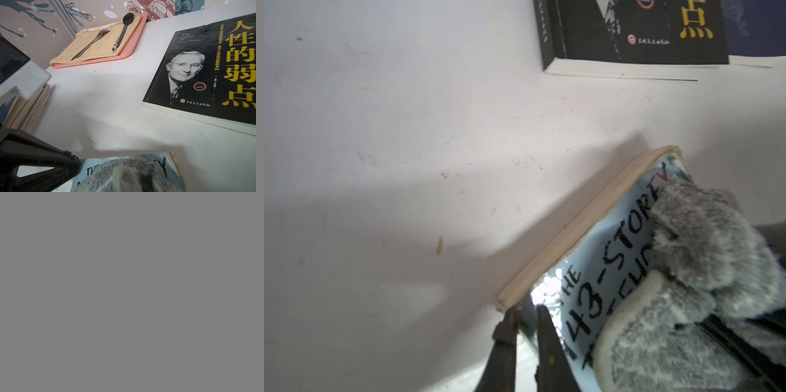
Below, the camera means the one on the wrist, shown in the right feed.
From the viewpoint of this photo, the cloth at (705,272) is 8.2 cm away.
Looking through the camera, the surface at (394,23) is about 10.2 cm away.
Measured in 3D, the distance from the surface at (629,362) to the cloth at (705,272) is 4.7 cm.
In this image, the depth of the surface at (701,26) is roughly 15.5 cm.
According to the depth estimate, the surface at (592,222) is 11.6 cm from the camera.
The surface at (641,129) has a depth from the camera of 15.4 cm.
